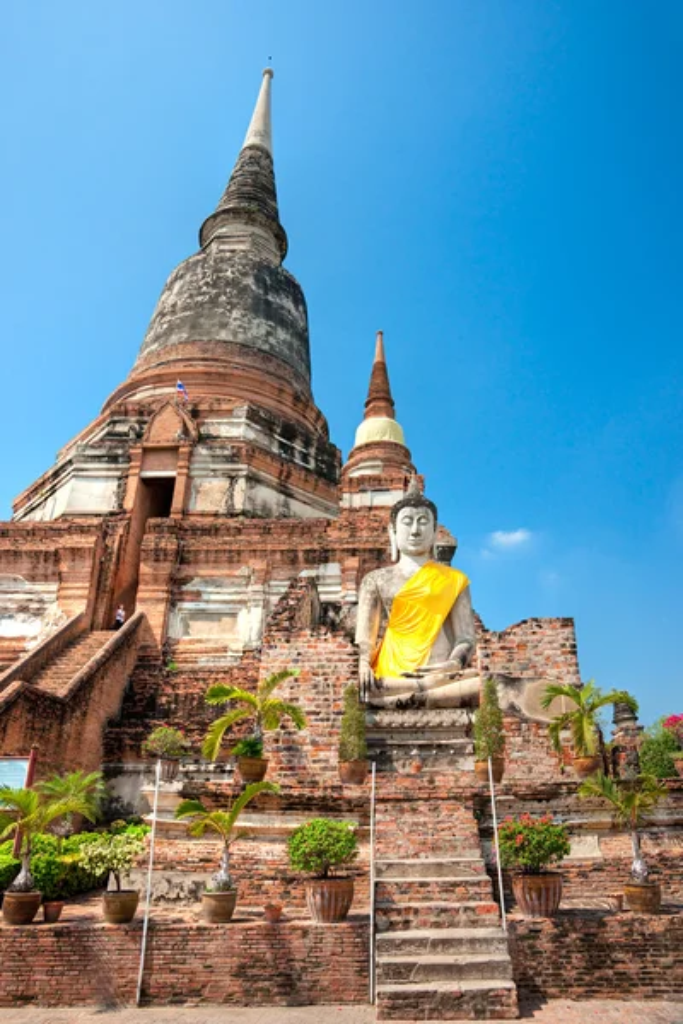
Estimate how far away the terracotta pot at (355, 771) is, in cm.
836.7
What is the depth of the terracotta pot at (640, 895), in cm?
671.1
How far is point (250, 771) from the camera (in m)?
8.883
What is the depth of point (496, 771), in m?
8.383
